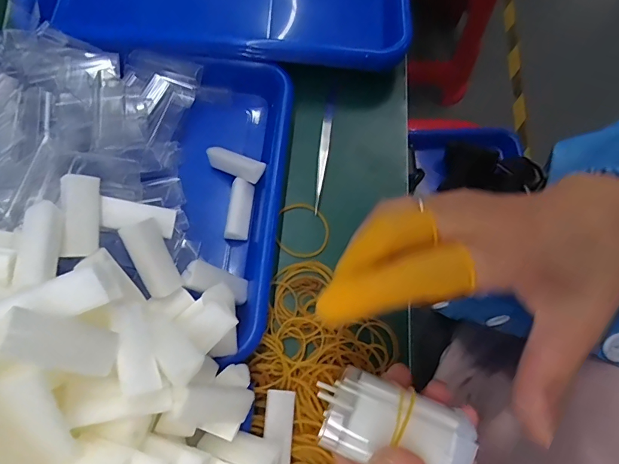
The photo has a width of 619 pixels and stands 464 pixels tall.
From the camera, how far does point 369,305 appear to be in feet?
0.556

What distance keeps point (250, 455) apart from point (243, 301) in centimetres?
9.6

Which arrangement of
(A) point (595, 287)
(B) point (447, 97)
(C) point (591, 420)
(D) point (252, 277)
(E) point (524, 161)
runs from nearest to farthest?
1. (A) point (595, 287)
2. (C) point (591, 420)
3. (D) point (252, 277)
4. (E) point (524, 161)
5. (B) point (447, 97)

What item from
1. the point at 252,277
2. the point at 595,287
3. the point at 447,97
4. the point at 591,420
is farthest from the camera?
the point at 447,97

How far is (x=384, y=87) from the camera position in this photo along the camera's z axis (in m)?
0.383

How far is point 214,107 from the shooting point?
1.176 feet

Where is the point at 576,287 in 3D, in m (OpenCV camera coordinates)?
(0.114, 0.024, 0.180)

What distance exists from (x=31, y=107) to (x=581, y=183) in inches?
13.99

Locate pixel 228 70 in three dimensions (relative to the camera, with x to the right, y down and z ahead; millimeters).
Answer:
(-70, -139, 361)

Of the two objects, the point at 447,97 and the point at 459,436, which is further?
the point at 447,97

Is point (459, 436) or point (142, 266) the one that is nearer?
point (459, 436)

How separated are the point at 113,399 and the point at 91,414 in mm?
11

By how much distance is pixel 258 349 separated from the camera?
0.949ft

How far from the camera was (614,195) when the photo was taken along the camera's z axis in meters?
0.219

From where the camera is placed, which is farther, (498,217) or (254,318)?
(254,318)

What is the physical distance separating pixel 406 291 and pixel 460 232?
36 millimetres

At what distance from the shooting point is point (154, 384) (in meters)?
0.197

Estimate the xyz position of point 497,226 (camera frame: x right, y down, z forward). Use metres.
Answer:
(0.080, -0.002, 0.179)

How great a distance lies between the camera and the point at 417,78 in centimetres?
132.7

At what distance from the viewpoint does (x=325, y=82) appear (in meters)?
0.377

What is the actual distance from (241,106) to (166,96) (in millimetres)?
63

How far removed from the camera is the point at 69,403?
0.189m

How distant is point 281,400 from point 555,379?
0.508 ft
